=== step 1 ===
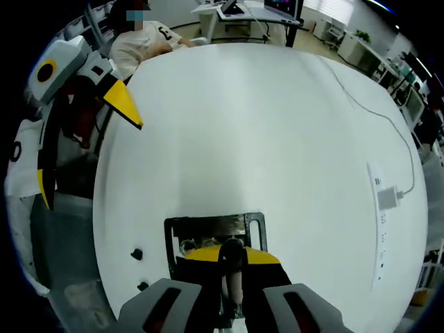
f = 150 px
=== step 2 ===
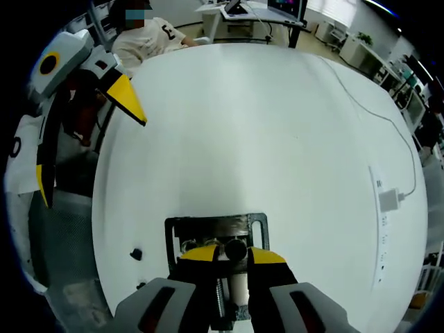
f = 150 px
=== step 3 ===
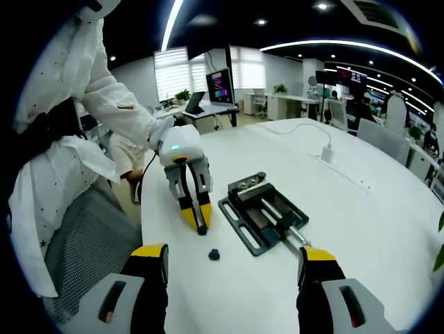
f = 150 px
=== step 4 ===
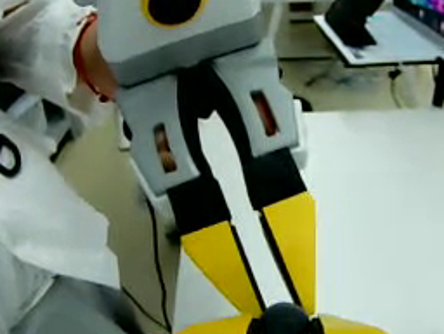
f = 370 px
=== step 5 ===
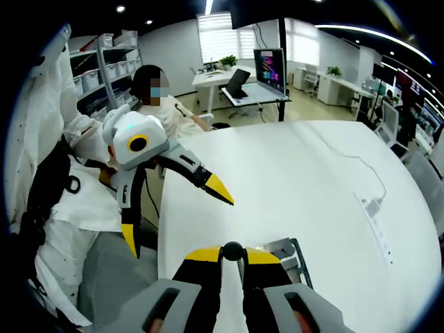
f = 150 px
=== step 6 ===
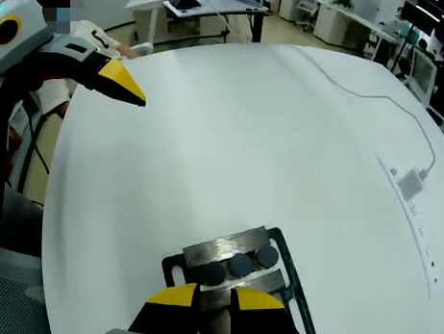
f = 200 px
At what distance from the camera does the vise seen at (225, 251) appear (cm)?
Approximately 16.8 centimetres.
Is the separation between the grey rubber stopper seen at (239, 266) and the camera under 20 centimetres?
Yes.
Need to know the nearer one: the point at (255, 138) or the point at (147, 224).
The point at (147, 224).
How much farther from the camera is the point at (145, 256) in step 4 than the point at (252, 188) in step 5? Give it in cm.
96.8 centimetres.
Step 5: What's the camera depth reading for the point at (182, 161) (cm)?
Approximately 20.1 centimetres.
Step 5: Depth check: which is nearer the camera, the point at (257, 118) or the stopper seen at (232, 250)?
The stopper seen at (232, 250).
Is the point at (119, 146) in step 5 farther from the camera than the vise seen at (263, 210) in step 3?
No.
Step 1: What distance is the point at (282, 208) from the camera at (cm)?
Approximately 19.4 centimetres.
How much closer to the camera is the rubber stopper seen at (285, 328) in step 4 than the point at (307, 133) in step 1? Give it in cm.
11.6 centimetres.
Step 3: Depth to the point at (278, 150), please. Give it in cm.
Approximately 53.5 centimetres.
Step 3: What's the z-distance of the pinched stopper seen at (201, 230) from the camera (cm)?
Approximately 25.9 centimetres.
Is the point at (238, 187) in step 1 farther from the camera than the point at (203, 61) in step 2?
No.
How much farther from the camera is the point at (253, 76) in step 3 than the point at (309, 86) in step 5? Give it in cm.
103.4 centimetres.
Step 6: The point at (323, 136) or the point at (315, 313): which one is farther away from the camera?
The point at (323, 136).
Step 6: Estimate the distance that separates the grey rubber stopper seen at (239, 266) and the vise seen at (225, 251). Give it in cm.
Approximately 2.6 centimetres.
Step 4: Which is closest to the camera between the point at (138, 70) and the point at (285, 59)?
The point at (138, 70).
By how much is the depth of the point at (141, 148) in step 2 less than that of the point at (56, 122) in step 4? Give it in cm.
179.1 centimetres.
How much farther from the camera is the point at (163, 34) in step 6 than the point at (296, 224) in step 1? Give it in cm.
203.6 centimetres.
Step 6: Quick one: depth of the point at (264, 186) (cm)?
Approximately 25.9 centimetres.
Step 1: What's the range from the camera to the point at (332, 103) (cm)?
Approximately 25.2 centimetres.
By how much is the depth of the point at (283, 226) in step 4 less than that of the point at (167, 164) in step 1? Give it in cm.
7.8 centimetres.
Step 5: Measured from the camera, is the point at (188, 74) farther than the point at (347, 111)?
Yes.
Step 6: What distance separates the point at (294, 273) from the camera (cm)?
Approximately 19.3 centimetres.
